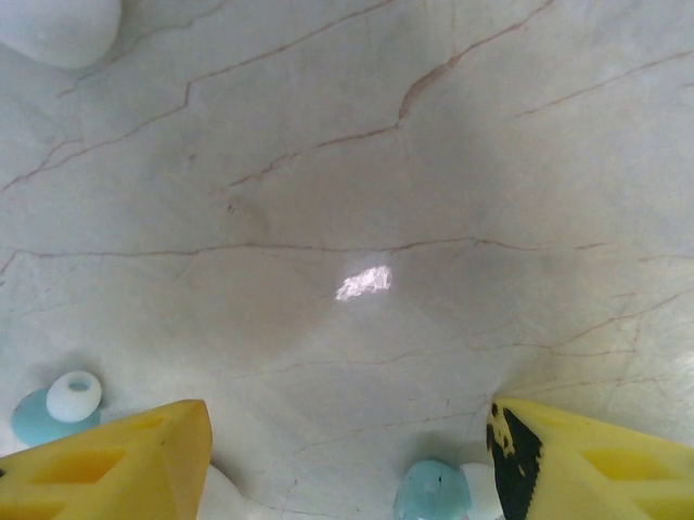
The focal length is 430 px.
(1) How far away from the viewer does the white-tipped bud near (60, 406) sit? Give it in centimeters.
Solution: Looking through the camera, the white-tipped bud near (60, 406) is about 10.5cm away.
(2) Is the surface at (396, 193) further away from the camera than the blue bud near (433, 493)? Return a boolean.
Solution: false
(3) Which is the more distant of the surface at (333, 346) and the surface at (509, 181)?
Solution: For the surface at (333, 346) versus the surface at (509, 181), the deeper object is the surface at (333, 346).
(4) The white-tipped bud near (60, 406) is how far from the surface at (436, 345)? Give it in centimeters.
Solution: The actual distance between the surface at (436, 345) and the white-tipped bud near (60, 406) is close to 9.3cm.
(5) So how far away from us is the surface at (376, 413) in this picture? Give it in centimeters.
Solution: Looking through the camera, the surface at (376, 413) is about 9.8cm away.
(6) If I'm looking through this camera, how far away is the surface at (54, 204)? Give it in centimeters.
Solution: The camera is separated from the surface at (54, 204) by 8.6cm.
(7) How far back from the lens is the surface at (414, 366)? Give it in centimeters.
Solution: Measured from the camera, the surface at (414, 366) is 8.9cm away.
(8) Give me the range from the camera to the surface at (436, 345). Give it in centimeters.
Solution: Judging by eye, the surface at (436, 345) is 8.4cm from the camera.
